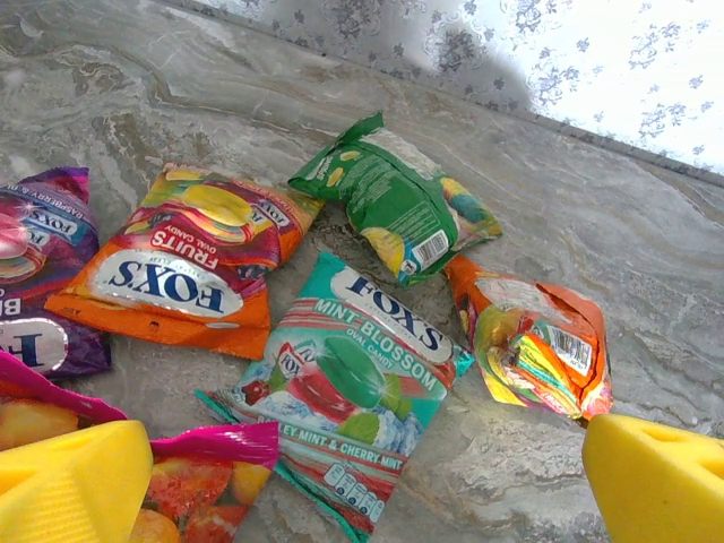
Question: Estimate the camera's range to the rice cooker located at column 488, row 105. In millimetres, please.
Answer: Not in the image.

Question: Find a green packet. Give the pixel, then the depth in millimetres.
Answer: column 396, row 204, 326 millimeters

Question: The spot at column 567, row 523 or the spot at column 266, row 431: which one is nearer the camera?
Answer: The spot at column 266, row 431.

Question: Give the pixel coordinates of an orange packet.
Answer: column 187, row 266

